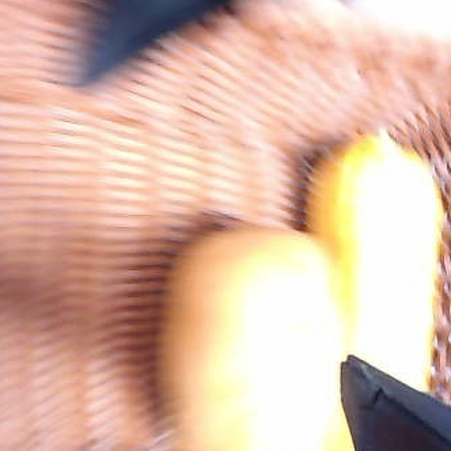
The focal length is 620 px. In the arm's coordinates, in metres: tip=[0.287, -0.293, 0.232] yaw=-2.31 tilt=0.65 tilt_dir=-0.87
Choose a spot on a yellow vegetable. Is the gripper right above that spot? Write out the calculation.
Yellow vegetable: at (395, 238)
Spot straight below the gripper: (135, 402)
Gap right in the image ~ 0.094 m
Gap up in the image ~ 0.057 m
Image right, in the arm's axes = (cos(yaw), sin(yaw)) = (cos(-2.31), sin(-2.31)) = (-0.674, -0.739)
Image up, in the arm's axes = (-sin(yaw), cos(yaw)) = (0.739, -0.674)
Move = gap right * image right + gap up * image up = 0.094 * (-0.674, -0.739) + 0.057 * (0.739, -0.674) = (-0.021, -0.108) m
New position = tip + move = (0.287, -0.293) + (-0.021, -0.108) = (0.266, -0.401) m
Distance to move = sqrt((-0.021)**2 + (-0.108)**2) = 0.110 m
Lined up (within 0.02 m)? 0.110 >= 0.02, so no
